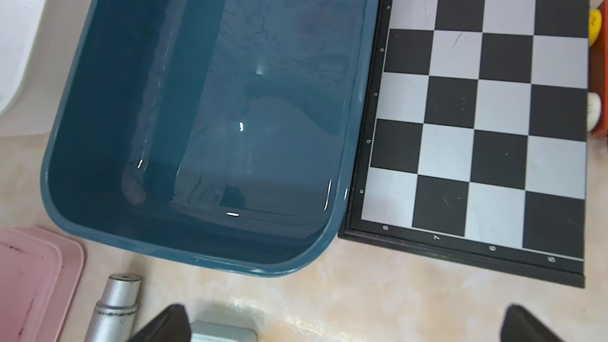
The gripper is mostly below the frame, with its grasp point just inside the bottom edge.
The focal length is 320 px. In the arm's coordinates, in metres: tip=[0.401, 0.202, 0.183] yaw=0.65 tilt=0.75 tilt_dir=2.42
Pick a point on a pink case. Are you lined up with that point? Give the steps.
Pink case: at (29, 270)
Where the gripper would land, going straight down: (387, 275)
Gap right in the image: about -0.314 m
Gap up in the image: about -0.001 m
Image right, in the arm's axes = (cos(yaw), sin(yaw)) = (cos(0.65), sin(0.65)) = (0.796, 0.605)
Image up, in the arm's axes = (-sin(yaw), cos(yaw)) = (-0.605, 0.796)
Move = gap right * image right + gap up * image up = -0.314 * (0.796, 0.605) + (-0.001) * (-0.605, 0.796) = (-0.249, -0.191) m
Goal = tip + move = (0.401, 0.202) + (-0.249, -0.191) = (0.152, 0.011) m
Distance to move = sqrt((-0.249)^2 + (-0.191)^2) = 0.314 m
Lined up (within 0.02 m)? 0.314 >= 0.02, so no
